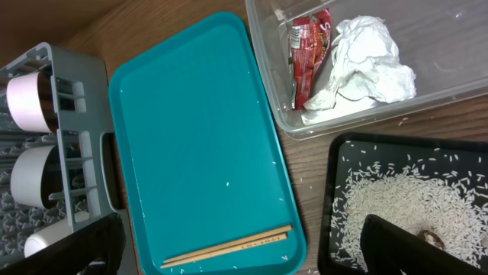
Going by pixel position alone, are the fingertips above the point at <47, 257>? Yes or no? Yes.
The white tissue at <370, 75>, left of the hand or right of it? Right.
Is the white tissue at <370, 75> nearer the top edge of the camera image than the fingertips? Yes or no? Yes.
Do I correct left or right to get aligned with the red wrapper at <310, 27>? Right.
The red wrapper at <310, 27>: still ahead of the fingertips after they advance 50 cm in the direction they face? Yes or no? No.
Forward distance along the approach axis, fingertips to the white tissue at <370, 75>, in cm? ~22.8 cm.
